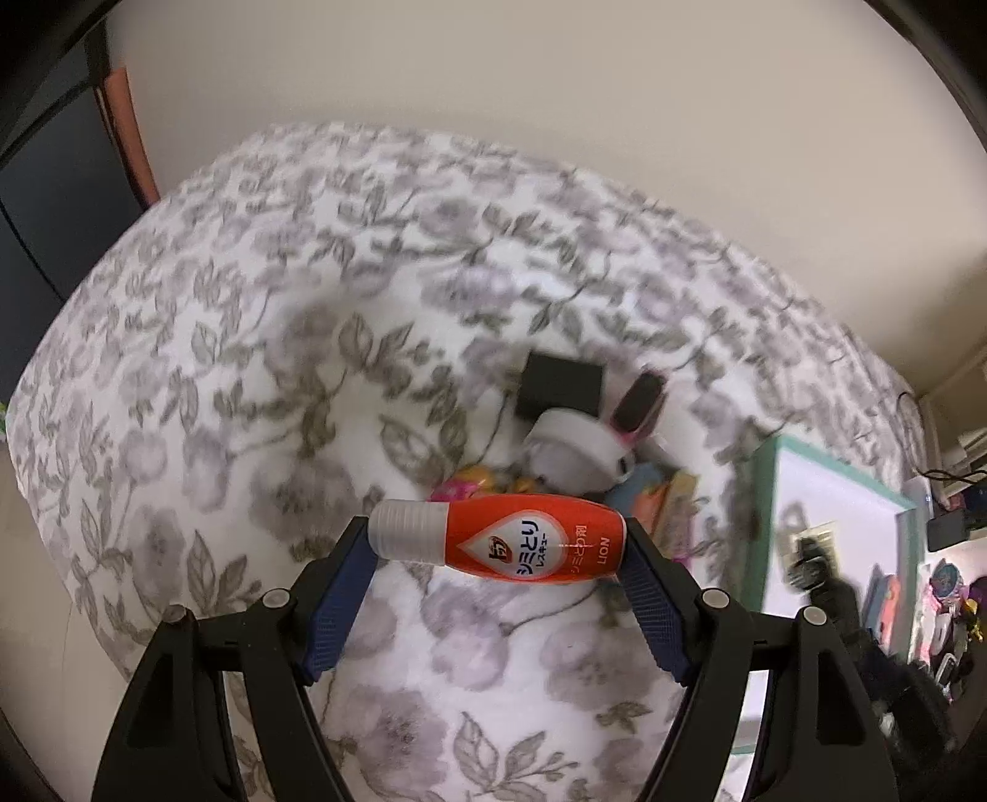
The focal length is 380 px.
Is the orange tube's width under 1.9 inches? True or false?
true
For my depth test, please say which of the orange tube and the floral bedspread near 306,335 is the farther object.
the floral bedspread
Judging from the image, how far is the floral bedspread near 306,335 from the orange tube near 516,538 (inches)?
around 9.1 inches
